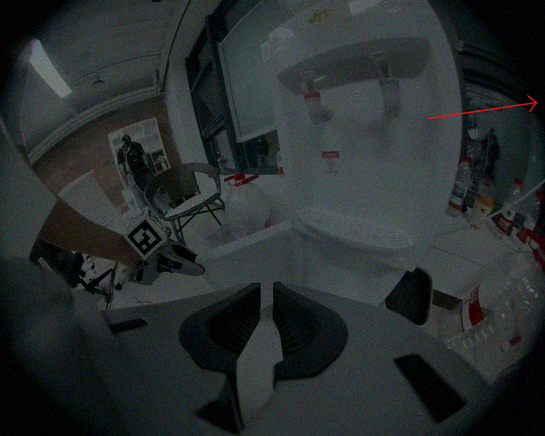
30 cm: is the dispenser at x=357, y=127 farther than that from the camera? No.
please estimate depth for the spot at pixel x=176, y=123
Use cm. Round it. Approx. 170 cm.
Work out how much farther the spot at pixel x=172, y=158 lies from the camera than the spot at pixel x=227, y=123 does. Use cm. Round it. Approx. 117 cm.
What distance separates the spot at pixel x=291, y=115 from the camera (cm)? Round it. Approx. 21 cm.
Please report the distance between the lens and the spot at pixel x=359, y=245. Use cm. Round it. Approx. 19 cm.
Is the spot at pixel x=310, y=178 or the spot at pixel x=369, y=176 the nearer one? The spot at pixel x=369, y=176.
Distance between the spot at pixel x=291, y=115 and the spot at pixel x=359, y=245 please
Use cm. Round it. Approx. 27 cm.
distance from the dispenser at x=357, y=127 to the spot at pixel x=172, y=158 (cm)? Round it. Approx. 338 cm.
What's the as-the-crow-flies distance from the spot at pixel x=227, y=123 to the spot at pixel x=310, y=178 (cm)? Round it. Approx. 139 cm.
